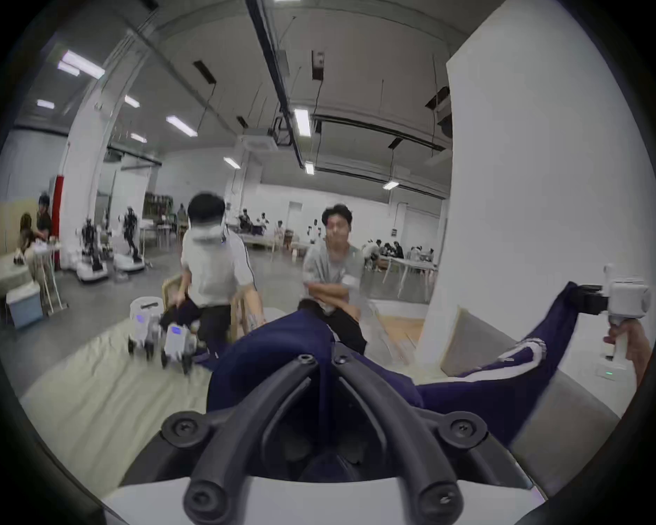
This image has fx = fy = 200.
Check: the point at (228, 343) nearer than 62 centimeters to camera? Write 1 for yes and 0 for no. 0
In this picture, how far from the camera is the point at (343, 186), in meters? 7.558 meters
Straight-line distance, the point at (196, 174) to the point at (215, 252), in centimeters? 838.5 centimeters
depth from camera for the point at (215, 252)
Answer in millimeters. 1031 millimeters
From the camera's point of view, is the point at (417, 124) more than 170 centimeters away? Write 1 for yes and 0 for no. 1
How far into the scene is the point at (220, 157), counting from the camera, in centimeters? 677.1 centimeters
